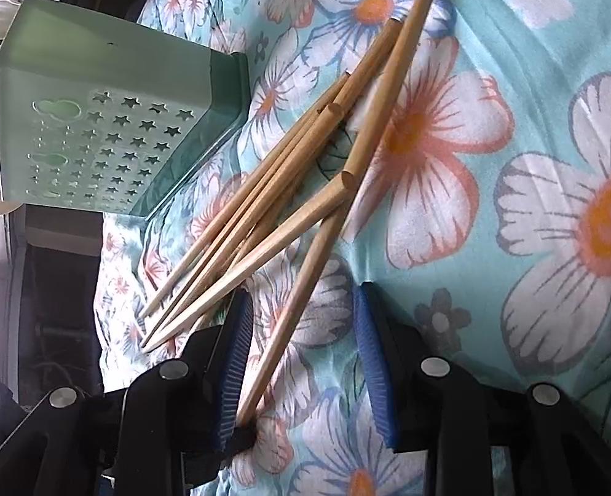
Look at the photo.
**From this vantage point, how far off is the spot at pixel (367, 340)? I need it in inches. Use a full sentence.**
In camera coordinates, the spot at pixel (367, 340) has a depth of 3.8 inches.

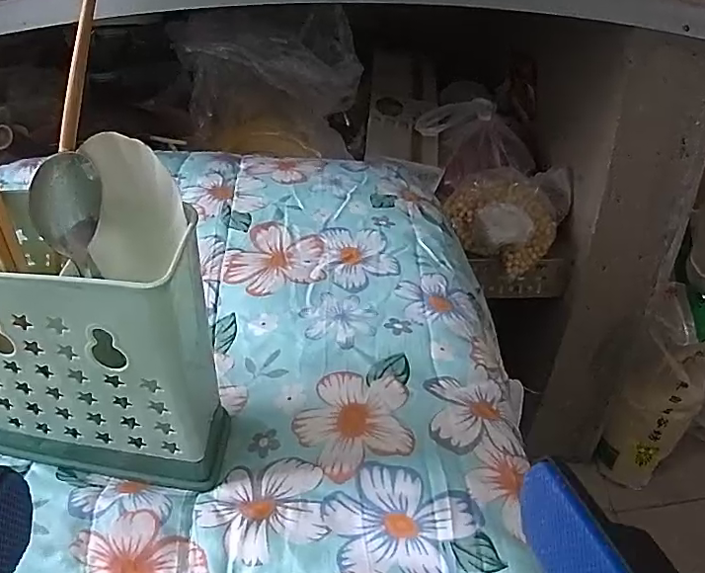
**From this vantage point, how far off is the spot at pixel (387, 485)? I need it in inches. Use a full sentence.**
In camera coordinates, the spot at pixel (387, 485) has a depth of 11.9 inches.

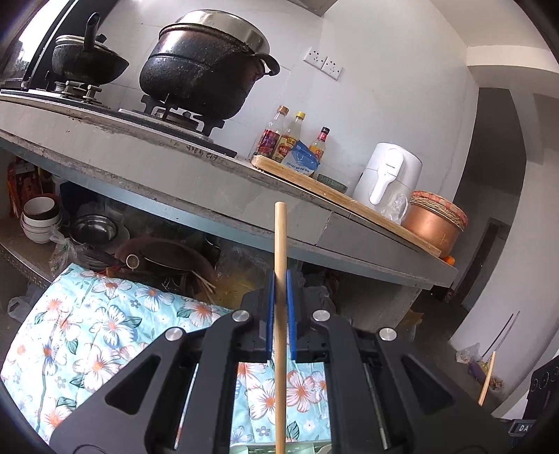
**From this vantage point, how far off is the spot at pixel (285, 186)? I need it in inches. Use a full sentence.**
In camera coordinates, the spot at pixel (285, 186) has a depth of 11.1 inches.

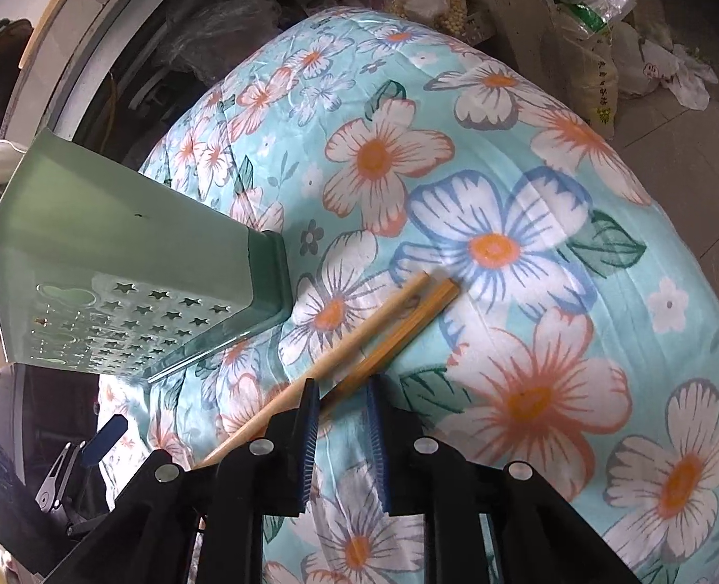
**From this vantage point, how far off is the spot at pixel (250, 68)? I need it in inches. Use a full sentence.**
In camera coordinates, the spot at pixel (250, 68) has a depth of 9.7 inches.

